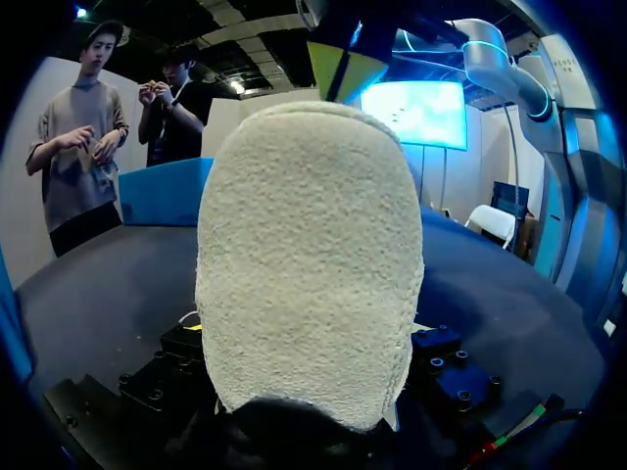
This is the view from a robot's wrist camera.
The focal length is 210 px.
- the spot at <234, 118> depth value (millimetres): 2307
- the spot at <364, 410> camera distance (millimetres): 42
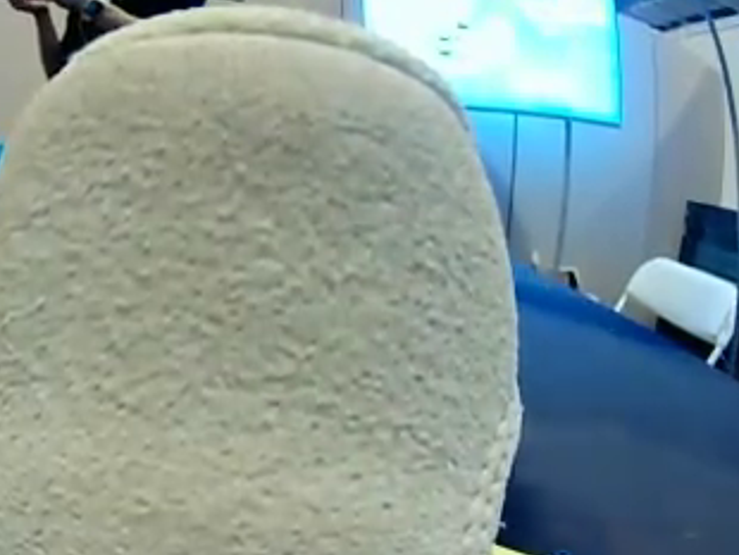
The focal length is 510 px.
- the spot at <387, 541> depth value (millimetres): 46
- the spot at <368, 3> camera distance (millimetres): 2001
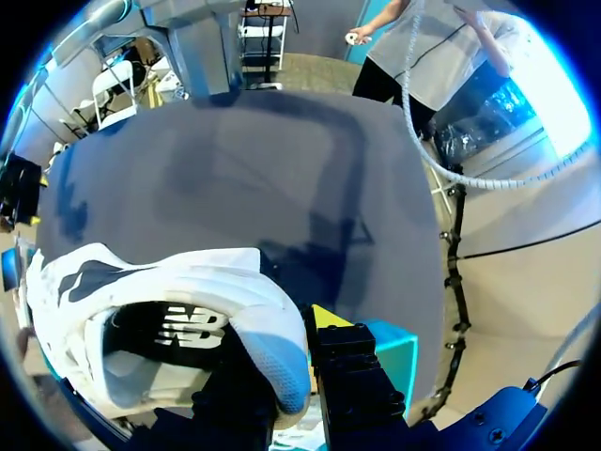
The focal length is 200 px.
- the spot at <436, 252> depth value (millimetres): 447
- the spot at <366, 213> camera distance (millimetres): 440
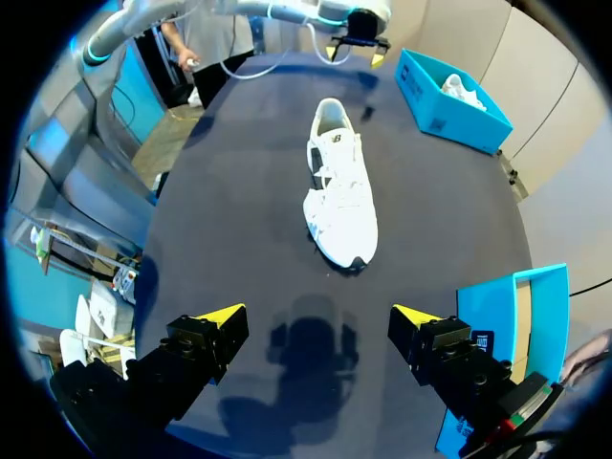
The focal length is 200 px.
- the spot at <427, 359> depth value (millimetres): 61
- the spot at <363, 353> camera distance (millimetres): 270
